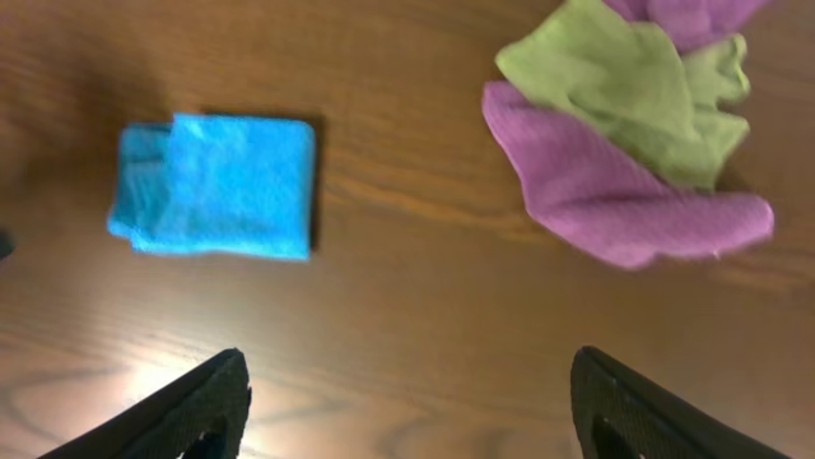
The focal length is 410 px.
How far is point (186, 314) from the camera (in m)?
0.368
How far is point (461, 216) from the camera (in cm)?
40.1
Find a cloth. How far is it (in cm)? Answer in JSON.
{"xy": [595, 198], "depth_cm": 37.0}
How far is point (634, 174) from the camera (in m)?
0.361
